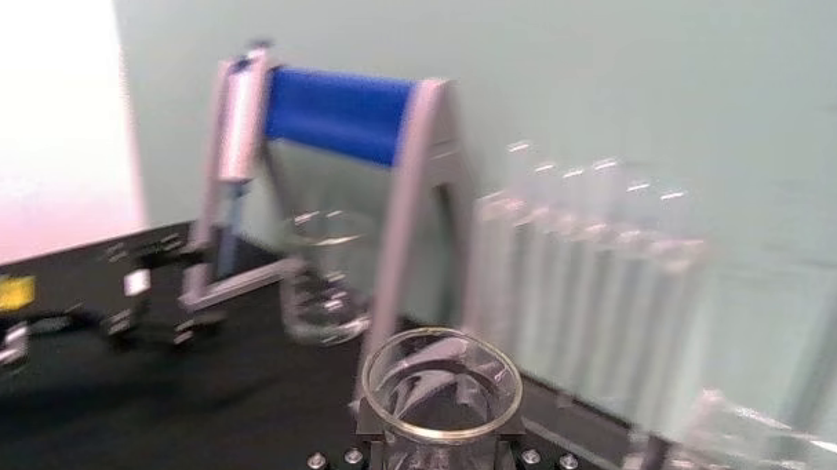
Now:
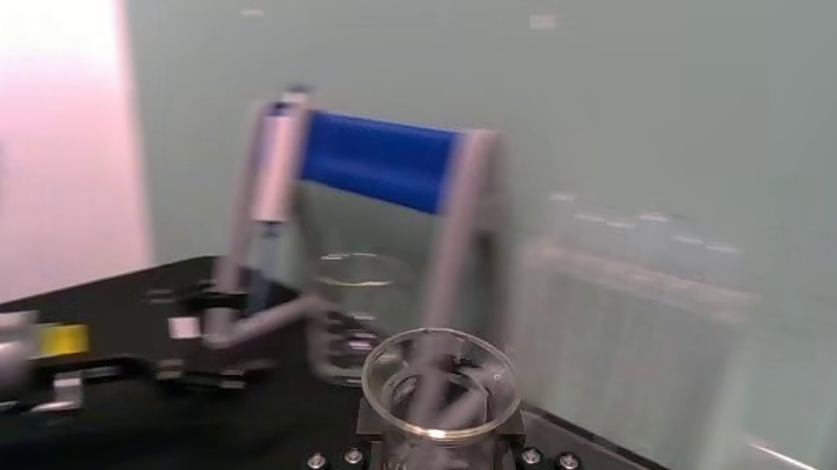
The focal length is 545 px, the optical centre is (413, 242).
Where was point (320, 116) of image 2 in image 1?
[283, 71]
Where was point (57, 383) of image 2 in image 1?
[7, 338]
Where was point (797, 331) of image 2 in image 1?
[752, 280]
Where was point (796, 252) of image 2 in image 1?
[751, 200]
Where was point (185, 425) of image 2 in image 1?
[153, 378]
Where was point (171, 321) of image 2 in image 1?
[127, 278]
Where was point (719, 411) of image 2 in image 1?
[677, 363]
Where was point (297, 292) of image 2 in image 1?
[278, 255]
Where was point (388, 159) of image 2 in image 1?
[347, 112]
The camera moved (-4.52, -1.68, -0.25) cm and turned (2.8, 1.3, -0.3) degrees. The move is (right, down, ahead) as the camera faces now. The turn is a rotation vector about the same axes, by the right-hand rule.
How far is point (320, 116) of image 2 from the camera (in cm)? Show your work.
Same point in image 1: (283, 71)
Lens distortion: small
With the camera's turn undone = (283, 71) rotated by (-2.8, -1.3, 0.3) degrees = (273, 98)
Disparity in x = 273 - 320 = -47 px
Pixels from centre = 273 - 413 = -140 px
Depth = (focal length * move right - pixels from centre * move ahead) / disparity = (545 * (-4.52) - (-140) * (-0.25)) / (-47) = (-2463.4 - 35) / (-47) = -2498.4 / (-47) = 53.2 cm
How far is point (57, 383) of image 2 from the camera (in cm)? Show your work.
Same point in image 1: (7, 338)
Lens distortion: small
With the camera's turn undone = (7, 338) rotated by (-2.8, -1.3, 0.3) degrees = (-17, 365)
Disparity in x = -17 - 57 = -74 px
Pixels from centre = -17 - 413 = -430 px
Depth = (focal length * move right - pixels from centre * move ahead) / disparity = (545 * (-4.52) - (-430) * (-0.25)) / (-74) = (-2463.4 - 107.5) / (-74) = -2570.9 / (-74) = 34.7 cm
